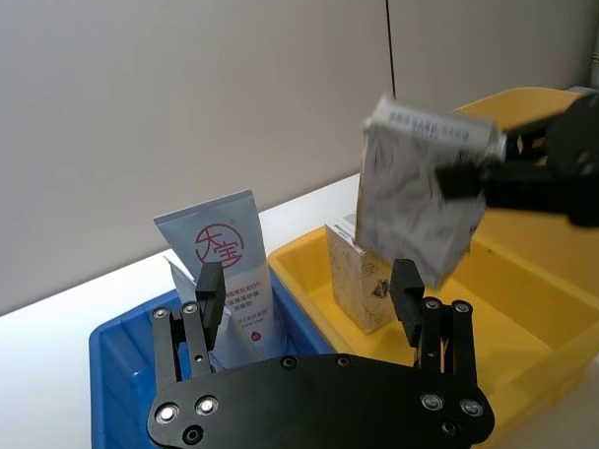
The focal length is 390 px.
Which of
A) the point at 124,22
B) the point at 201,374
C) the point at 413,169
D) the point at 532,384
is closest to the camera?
the point at 201,374

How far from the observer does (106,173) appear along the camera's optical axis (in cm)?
47.9

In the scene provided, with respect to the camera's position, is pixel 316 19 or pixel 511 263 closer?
pixel 511 263

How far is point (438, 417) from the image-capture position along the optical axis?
0.103m

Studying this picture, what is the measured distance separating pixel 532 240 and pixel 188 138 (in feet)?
1.342

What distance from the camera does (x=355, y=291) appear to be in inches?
14.01

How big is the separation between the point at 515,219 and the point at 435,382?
0.981ft

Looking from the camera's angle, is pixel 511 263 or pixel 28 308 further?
pixel 28 308

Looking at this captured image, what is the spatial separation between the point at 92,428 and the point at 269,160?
400 millimetres

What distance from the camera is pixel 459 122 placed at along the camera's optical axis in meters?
0.189

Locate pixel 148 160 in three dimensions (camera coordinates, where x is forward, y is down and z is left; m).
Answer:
(0.496, -0.082, 0.195)

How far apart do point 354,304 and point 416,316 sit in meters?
0.218

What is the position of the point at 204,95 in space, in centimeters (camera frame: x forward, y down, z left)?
(49.0, -16.4, 12.1)

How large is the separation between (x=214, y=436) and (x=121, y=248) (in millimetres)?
488

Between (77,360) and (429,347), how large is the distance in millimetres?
410

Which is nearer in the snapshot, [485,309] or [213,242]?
[213,242]

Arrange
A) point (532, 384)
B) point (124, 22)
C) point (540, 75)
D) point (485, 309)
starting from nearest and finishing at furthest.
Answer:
point (532, 384), point (485, 309), point (124, 22), point (540, 75)

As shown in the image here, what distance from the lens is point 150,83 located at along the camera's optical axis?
1.495 feet

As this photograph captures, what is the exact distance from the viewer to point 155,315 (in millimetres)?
151

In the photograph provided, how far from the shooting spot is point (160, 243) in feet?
1.818

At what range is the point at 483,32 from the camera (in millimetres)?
629

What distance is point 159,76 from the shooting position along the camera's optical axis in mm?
457

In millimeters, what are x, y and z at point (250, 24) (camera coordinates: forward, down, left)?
(476, -247, 60)
